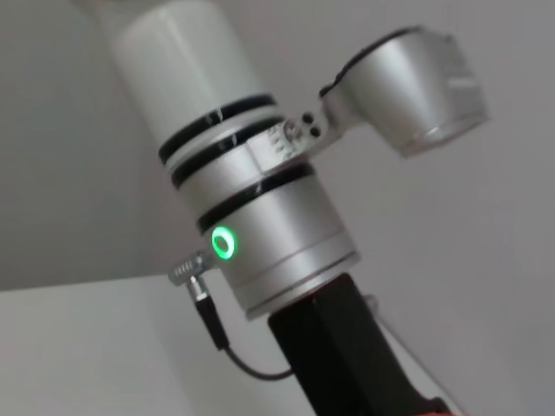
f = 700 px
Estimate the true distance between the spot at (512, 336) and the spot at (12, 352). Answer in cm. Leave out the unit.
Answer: 44.3
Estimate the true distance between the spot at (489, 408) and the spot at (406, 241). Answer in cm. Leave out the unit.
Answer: 17.0
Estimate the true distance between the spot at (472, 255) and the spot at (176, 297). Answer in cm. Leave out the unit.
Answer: 32.4
